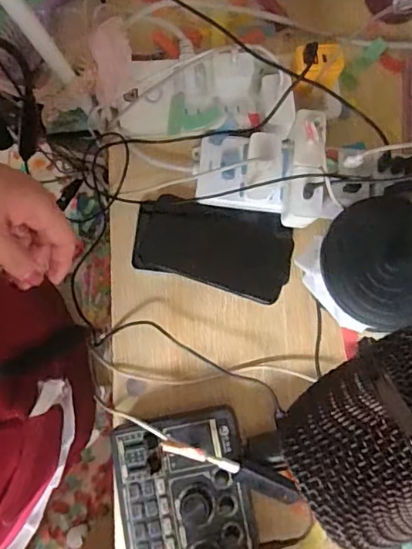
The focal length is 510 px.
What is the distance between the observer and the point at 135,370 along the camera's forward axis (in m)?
0.53

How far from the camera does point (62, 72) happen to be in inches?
18.16

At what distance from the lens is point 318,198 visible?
457 mm

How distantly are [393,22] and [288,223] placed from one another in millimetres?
282

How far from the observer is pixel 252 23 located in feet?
1.77

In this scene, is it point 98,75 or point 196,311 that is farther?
point 196,311

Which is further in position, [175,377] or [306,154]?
[175,377]

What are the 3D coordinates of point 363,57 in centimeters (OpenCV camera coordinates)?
(18.1, -24.9, 55.4)

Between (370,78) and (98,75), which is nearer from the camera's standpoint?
(98,75)

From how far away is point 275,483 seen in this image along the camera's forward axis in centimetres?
46.7

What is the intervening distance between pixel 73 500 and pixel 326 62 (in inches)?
43.11

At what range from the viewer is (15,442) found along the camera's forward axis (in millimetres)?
390

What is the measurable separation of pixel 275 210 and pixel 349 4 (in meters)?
0.33

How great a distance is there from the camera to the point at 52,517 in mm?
1209

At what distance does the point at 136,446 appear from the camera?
49.9 centimetres

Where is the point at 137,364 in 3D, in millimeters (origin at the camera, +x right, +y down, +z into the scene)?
(-68, 87, 531)

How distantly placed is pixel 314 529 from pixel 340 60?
0.44 metres

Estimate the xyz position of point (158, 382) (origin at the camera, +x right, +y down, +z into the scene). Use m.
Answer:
(-0.046, 0.104, 0.525)

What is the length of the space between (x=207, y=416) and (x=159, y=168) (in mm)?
254

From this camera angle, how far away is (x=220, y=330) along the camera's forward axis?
53.4cm

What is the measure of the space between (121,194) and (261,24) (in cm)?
25.0
